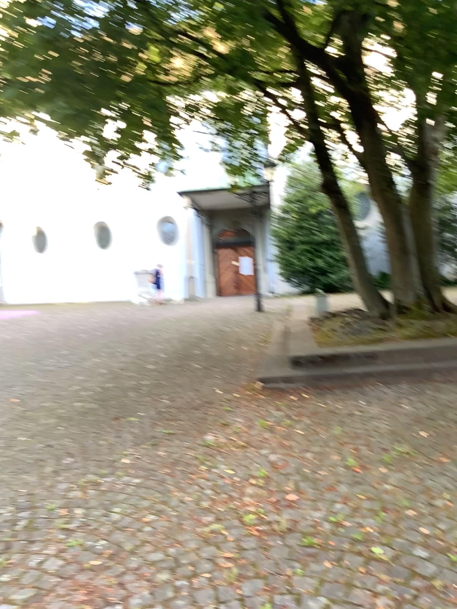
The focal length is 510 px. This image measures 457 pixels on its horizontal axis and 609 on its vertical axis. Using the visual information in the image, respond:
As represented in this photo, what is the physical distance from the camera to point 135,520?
2.65 m

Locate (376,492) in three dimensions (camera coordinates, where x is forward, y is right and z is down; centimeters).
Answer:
(272, 80, 105)

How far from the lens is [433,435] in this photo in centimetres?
349

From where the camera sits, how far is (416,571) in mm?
2016

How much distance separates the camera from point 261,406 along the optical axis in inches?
180

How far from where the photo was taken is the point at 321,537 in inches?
92.1

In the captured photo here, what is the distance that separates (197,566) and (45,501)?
1219mm

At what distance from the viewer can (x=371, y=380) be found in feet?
16.3

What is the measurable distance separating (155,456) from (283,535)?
1.37 meters

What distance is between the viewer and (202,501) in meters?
2.81

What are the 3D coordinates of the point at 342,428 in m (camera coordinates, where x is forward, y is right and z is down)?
(3.80, 0.87, 0.98)

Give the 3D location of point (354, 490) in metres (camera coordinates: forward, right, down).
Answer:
(2.78, 0.70, 1.06)

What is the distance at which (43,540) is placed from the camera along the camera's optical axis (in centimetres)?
254

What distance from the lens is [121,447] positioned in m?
3.76
